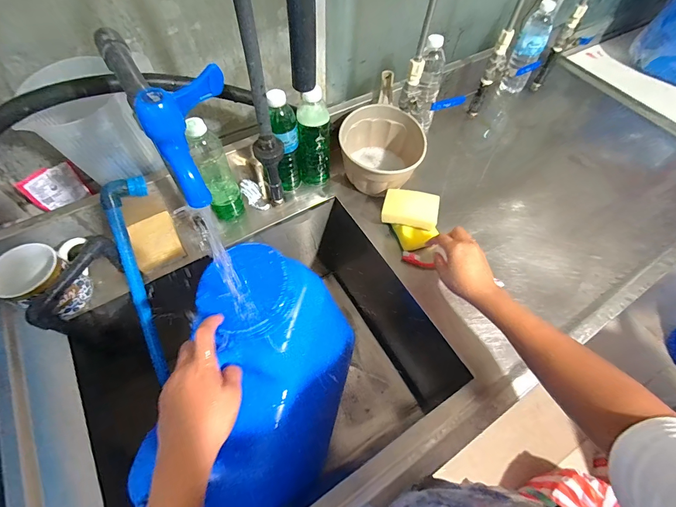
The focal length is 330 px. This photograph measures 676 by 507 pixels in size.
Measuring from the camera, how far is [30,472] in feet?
1.492

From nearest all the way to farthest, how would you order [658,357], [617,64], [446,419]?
[446,419] < [617,64] < [658,357]

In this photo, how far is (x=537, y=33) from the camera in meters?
0.779

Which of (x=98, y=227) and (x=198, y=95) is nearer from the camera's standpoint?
(x=198, y=95)

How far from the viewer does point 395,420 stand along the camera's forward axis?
0.833 meters

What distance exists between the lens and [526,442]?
127.2 centimetres

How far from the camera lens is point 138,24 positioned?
20.14 inches

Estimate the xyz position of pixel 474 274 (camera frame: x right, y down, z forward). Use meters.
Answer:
(0.201, 0.030, 0.489)

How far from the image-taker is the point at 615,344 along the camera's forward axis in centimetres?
143.3

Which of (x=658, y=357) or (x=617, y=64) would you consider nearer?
(x=617, y=64)

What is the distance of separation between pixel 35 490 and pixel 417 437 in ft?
1.684

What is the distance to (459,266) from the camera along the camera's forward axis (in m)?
0.498

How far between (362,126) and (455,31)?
37.3 cm

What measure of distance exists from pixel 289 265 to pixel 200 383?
0.163 metres

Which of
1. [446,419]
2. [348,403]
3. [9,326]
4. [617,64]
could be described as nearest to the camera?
[446,419]

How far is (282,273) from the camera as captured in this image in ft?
1.339

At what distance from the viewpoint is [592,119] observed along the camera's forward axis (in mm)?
983

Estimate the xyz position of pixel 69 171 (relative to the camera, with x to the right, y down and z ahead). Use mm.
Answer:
(-512, -157, 636)

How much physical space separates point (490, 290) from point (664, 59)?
108.8cm

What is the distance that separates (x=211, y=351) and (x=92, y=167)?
0.399m

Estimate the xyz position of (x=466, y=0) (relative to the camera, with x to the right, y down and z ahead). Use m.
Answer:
(0.299, -0.589, 0.752)

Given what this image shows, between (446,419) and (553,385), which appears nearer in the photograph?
(553,385)

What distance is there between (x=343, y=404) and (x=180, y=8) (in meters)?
0.869
